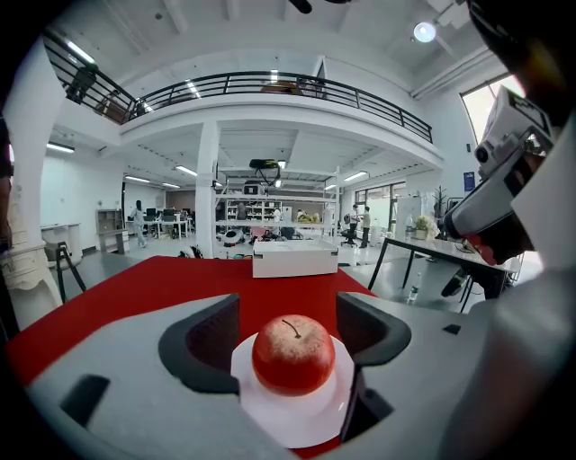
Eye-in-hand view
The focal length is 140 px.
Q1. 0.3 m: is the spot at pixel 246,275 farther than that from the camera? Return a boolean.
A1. true

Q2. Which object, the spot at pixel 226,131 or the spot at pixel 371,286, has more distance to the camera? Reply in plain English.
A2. Farther: the spot at pixel 226,131

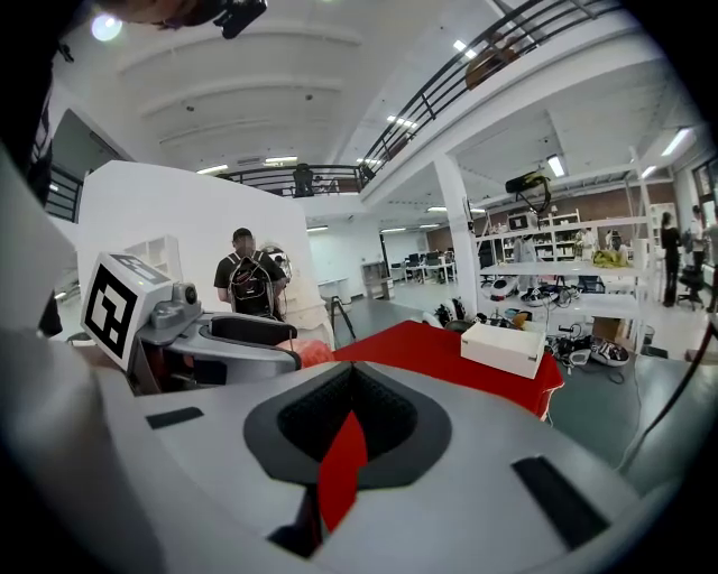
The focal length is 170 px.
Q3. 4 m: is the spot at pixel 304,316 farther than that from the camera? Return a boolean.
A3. false

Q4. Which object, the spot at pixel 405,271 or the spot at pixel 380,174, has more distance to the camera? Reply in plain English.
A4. Farther: the spot at pixel 405,271

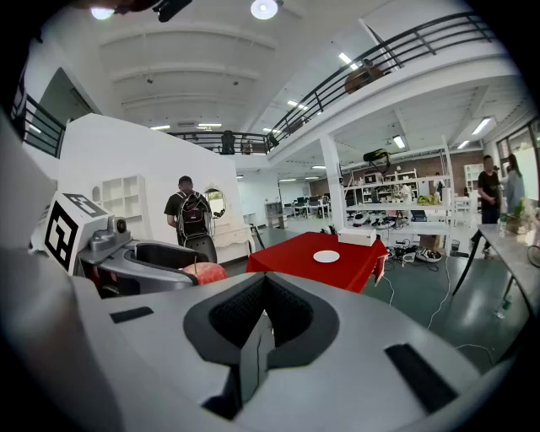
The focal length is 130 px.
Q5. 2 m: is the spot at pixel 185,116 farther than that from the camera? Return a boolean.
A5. true

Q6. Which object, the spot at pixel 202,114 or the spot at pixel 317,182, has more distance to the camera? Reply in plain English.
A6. Farther: the spot at pixel 317,182

